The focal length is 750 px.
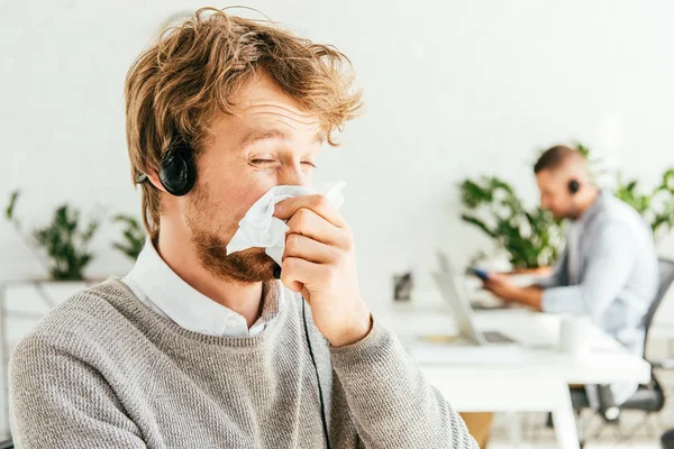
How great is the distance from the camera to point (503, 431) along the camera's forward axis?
4.00m

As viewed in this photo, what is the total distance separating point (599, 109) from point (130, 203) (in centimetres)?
276

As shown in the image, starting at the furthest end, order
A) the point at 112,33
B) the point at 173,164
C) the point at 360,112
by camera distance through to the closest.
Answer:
the point at 112,33
the point at 360,112
the point at 173,164

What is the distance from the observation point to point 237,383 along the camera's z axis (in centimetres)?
108

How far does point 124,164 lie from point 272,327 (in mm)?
3362

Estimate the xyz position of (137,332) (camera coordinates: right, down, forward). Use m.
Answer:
(-0.27, 0.15, 1.02)

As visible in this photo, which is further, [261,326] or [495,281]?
[495,281]

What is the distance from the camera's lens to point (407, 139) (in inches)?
172

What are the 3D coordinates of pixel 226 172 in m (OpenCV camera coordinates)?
(-0.17, -0.08, 1.13)

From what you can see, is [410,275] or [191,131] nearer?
[191,131]

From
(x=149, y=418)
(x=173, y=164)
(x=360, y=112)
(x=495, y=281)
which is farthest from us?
(x=495, y=281)

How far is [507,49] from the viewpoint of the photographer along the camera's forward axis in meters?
4.30

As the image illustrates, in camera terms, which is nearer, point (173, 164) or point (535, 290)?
point (173, 164)

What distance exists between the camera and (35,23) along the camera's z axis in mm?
4219

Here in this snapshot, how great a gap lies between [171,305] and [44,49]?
363 centimetres

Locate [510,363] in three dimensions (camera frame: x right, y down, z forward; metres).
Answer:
(0.48, 0.38, 2.06)

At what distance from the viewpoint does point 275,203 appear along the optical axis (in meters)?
1.08

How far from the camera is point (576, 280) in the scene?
338cm

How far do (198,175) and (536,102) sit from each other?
3.50 m

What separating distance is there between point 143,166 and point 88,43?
337 cm

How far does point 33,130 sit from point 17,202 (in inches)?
16.5

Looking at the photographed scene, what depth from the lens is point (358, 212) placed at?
441 cm

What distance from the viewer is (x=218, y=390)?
1.06 metres
